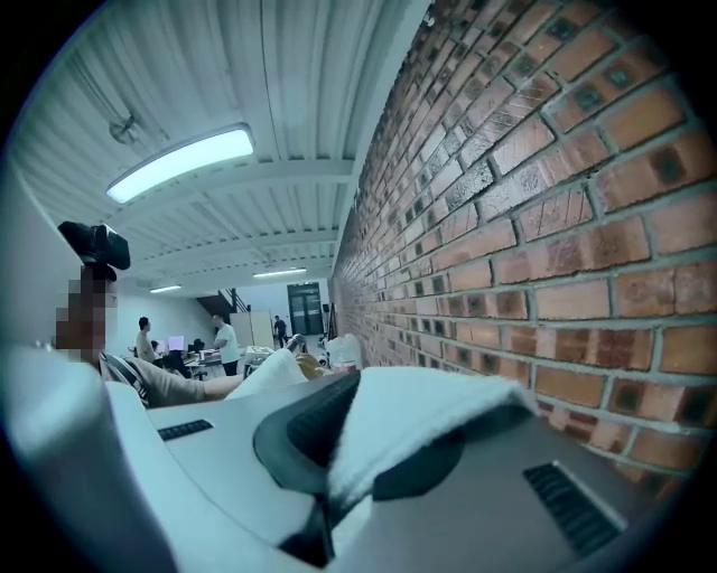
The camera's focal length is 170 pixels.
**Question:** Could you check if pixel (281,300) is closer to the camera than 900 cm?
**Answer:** Yes

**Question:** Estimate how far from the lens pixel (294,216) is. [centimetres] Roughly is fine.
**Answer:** 215 cm

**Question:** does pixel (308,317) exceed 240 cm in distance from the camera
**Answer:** Yes

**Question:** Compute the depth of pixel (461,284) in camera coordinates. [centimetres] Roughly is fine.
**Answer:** 35 cm

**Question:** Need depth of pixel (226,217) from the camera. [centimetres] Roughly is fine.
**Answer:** 176 cm

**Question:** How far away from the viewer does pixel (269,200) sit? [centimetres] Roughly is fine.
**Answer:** 169 cm

